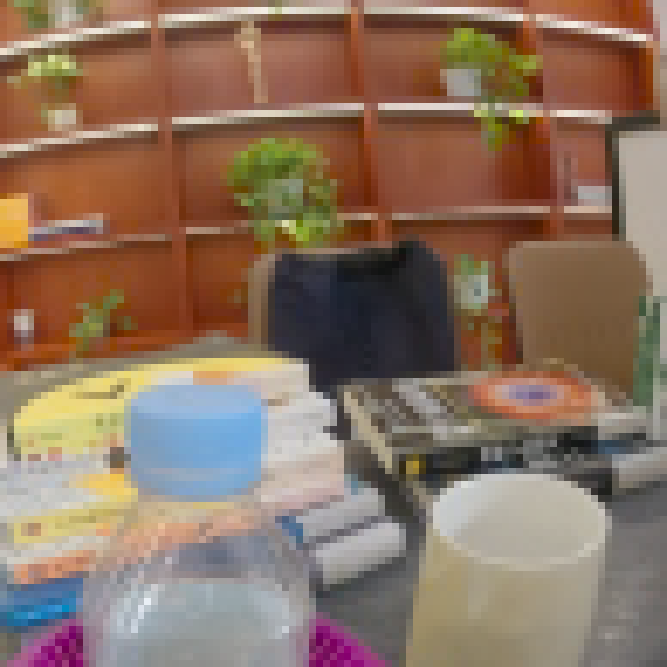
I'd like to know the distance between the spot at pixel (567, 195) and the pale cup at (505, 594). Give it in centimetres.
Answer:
265.1 cm
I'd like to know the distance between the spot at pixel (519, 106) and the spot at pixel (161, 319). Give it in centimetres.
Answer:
177.2 cm
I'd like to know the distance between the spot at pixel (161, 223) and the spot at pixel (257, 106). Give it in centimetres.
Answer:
61.5 cm
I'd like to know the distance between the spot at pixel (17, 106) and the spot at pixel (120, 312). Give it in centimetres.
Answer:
101.0 cm
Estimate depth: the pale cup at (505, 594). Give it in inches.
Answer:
7.7 in
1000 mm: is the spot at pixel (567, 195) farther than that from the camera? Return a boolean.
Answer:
True
